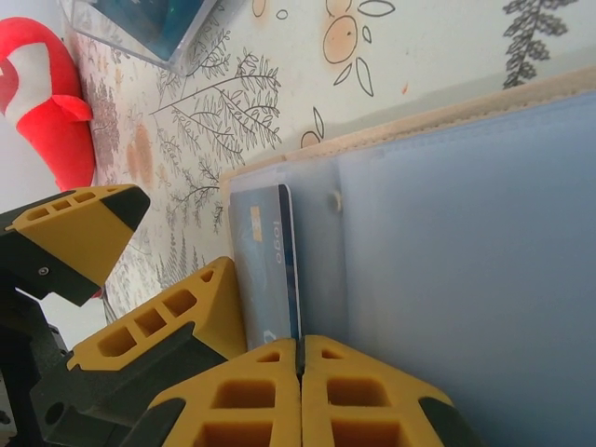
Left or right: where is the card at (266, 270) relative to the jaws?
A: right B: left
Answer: B
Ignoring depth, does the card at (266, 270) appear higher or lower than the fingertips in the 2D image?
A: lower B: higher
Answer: B
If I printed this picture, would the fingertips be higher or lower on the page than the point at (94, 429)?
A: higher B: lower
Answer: A
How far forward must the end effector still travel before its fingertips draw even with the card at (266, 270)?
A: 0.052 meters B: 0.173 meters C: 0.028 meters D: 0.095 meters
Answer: C
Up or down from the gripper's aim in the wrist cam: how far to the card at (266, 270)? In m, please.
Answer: 0.007 meters up
